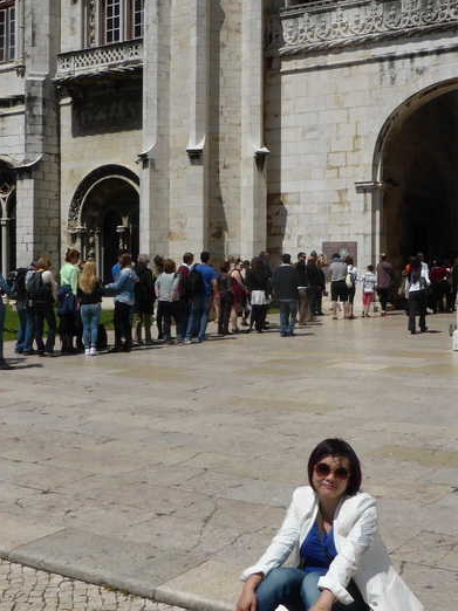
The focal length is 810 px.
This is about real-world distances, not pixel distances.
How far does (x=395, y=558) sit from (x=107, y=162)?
72.3ft

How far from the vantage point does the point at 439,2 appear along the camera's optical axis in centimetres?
1821

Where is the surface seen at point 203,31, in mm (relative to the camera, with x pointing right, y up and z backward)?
(-652, 7074, -20669)

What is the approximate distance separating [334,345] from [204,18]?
11.0 metres

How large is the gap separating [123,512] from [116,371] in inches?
248

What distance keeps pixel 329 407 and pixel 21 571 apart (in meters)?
4.25

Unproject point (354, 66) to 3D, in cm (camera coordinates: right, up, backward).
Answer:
(311, 594, -1965)

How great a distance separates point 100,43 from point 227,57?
238 inches

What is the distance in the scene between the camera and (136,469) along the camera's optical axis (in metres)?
5.91

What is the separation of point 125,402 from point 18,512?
3.61 metres

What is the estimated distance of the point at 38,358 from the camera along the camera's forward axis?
43.4ft

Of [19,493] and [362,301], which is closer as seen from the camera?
[19,493]

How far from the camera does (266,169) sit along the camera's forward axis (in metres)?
21.0

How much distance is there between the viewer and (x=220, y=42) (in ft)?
69.1

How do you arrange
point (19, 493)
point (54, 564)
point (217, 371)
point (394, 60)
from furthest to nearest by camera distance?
point (394, 60) > point (217, 371) > point (19, 493) > point (54, 564)

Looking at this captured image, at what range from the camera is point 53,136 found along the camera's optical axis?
2599cm

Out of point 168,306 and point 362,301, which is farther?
point 362,301

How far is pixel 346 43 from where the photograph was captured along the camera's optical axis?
19.6m

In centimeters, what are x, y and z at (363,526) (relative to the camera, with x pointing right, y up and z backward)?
(53, -87, -317)

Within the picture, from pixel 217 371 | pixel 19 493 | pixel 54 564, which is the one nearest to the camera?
pixel 54 564

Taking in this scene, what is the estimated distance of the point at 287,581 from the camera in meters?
3.22

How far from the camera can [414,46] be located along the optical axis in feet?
61.6
